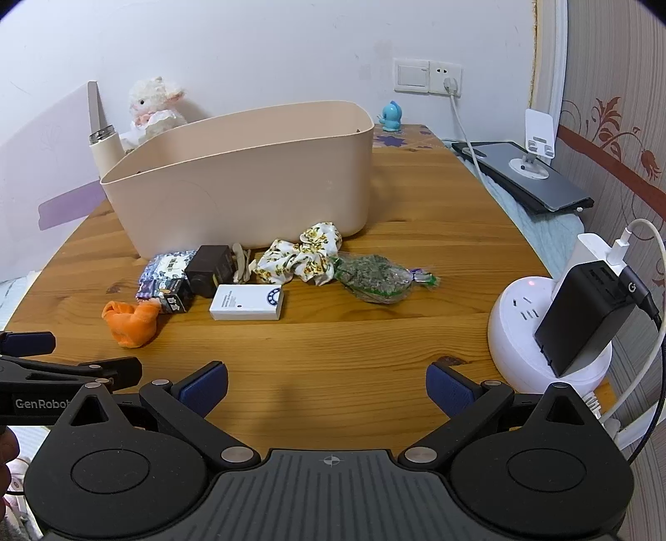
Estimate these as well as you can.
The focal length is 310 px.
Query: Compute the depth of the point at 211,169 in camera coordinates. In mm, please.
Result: 237
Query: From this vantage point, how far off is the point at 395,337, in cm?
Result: 23.1
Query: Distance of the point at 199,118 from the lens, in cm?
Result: 64.3
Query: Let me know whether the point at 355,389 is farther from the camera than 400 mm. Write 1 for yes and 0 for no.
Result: 0
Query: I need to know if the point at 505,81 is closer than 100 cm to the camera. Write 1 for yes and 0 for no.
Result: 1
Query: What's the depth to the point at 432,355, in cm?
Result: 21.6
